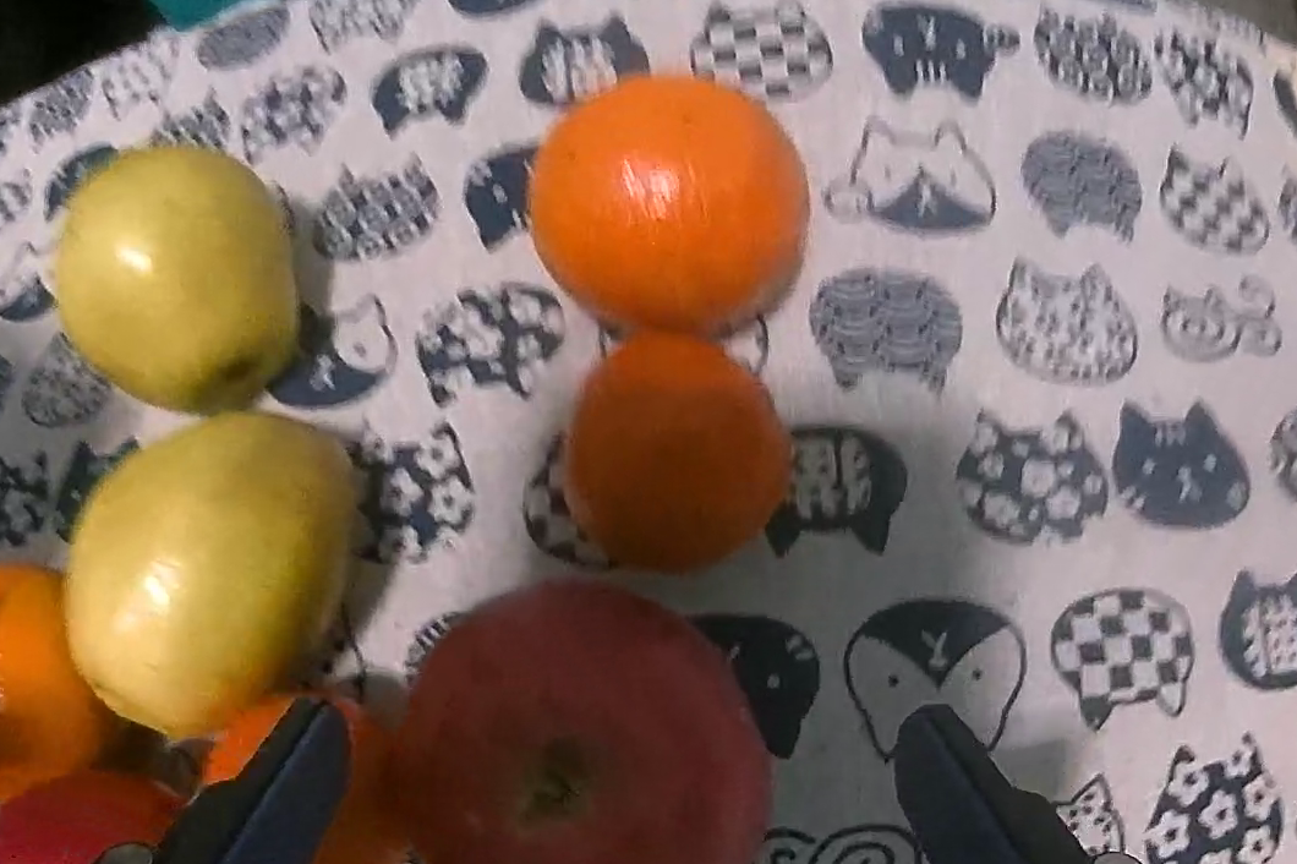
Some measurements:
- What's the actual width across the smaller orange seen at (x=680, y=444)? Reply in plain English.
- Around 46mm, I'd say.
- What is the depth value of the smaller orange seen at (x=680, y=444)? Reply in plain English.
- Looks like 140mm.
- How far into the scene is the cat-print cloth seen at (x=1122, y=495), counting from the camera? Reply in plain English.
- Maybe 158mm.
